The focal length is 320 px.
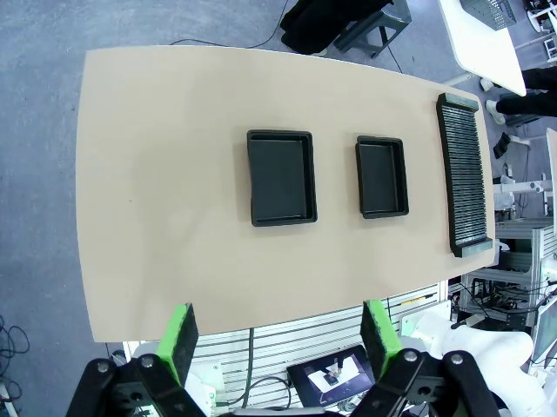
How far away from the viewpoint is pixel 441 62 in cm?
212.5

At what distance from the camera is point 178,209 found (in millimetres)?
576

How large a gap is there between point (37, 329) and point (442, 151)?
1.847 metres

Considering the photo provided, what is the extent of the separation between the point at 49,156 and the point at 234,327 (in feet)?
4.047

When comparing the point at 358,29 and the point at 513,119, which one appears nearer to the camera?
the point at 358,29

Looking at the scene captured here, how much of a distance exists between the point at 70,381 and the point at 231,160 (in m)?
1.477

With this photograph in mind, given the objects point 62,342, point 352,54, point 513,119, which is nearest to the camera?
point 62,342

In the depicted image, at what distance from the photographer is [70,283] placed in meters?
1.204

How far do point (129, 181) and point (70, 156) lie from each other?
975 millimetres

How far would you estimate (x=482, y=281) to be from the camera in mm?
1880

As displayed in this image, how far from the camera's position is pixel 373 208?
2.386ft

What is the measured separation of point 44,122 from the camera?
3.789ft

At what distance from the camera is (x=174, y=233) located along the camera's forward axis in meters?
0.573

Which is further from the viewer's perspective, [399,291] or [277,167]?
[399,291]

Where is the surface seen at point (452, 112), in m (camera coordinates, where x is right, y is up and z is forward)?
(0.525, 0.303, 0.813)

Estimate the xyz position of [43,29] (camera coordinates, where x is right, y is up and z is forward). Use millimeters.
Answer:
(-1257, 983, 1112)

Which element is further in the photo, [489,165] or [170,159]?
[489,165]

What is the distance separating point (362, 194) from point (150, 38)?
1.366 metres

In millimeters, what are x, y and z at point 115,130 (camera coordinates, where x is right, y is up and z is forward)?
(-314, 158, 532)

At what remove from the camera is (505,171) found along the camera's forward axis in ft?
7.562

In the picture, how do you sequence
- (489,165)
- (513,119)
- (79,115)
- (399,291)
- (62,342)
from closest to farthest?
(79,115)
(399,291)
(489,165)
(62,342)
(513,119)

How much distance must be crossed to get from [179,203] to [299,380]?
0.558m

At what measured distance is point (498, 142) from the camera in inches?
92.17
